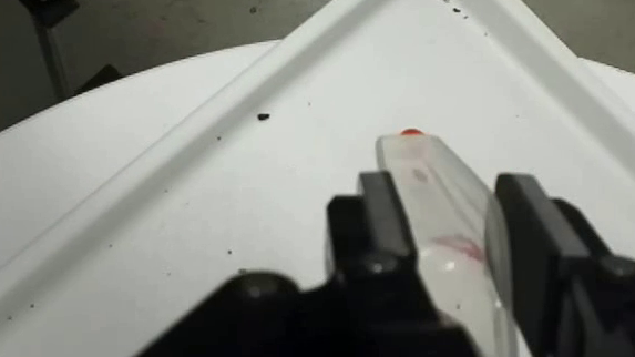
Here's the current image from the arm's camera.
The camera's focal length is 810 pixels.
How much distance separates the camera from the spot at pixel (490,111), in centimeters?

The depth is 47.8 centimeters.

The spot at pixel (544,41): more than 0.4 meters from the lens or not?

Yes

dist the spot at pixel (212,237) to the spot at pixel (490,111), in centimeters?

18.0 centimeters or so.

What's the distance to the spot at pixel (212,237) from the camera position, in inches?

It's 16.7 inches away.

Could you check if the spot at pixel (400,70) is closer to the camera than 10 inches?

No

